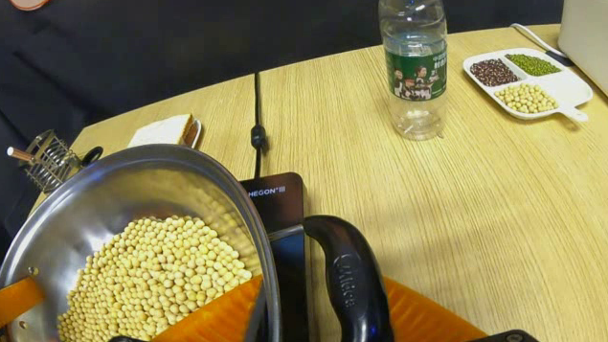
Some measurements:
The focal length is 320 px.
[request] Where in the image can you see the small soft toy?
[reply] I can't spot any small soft toy.
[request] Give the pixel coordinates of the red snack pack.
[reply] This photo doesn't show any red snack pack.
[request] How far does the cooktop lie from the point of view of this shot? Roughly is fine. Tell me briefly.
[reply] Approximately 24 centimetres.
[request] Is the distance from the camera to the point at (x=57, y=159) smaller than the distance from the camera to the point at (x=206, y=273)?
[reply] No.
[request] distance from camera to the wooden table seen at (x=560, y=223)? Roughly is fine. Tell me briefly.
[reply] Approximately 19 centimetres.
